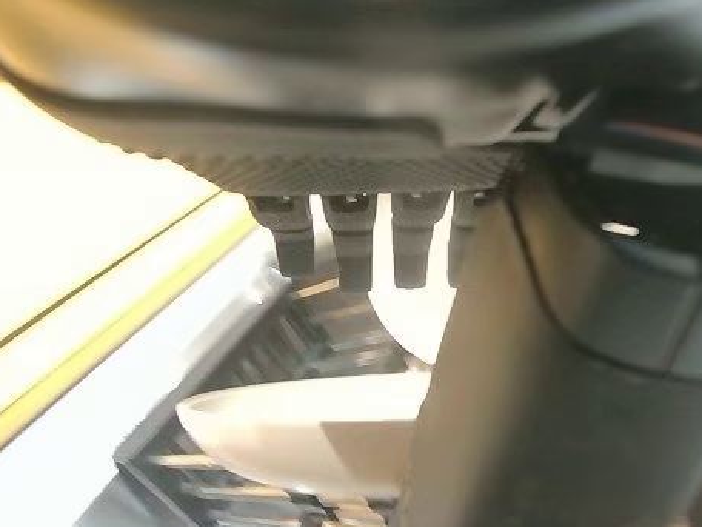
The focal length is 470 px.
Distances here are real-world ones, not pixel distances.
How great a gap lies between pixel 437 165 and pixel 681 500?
0.055 m

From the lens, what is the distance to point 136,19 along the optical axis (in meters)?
0.047

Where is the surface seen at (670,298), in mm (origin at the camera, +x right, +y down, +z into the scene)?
(33, 4, 46)

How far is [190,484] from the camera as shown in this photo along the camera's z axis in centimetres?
36.1

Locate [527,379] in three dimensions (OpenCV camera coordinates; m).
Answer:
(0.022, 0.014, 0.056)

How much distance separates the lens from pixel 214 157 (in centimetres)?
7.1

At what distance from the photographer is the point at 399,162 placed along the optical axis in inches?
2.71

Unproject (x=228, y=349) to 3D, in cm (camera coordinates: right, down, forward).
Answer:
(-11.1, 7.9, 43.2)

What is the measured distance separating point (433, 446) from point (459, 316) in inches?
0.88

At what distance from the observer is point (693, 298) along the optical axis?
4.6cm

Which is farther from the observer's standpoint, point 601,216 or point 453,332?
point 453,332

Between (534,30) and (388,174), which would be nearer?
(534,30)

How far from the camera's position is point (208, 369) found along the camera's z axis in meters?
0.413

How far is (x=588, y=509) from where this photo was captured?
0.059m

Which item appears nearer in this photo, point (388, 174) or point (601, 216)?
point (601, 216)

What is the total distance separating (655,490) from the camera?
55 mm

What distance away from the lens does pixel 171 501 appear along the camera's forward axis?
364mm

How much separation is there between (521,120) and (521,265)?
0.017 meters

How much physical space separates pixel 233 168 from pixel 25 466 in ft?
1.262

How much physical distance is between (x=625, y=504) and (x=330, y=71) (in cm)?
6.4
